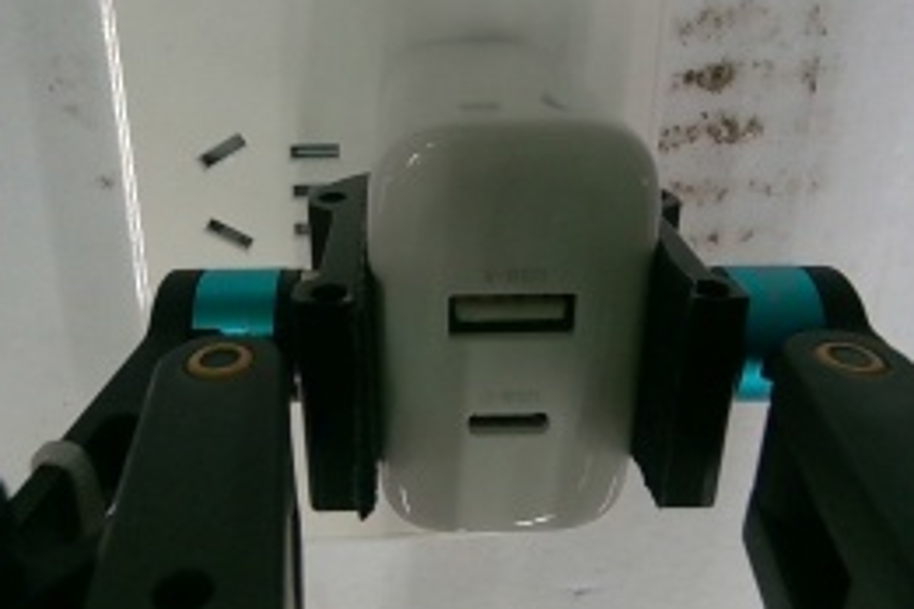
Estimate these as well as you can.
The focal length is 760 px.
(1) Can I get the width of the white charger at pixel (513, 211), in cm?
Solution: 3.2 cm
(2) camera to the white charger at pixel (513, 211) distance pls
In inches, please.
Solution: 3.3 in
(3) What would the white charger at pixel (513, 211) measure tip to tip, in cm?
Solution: 7.0 cm
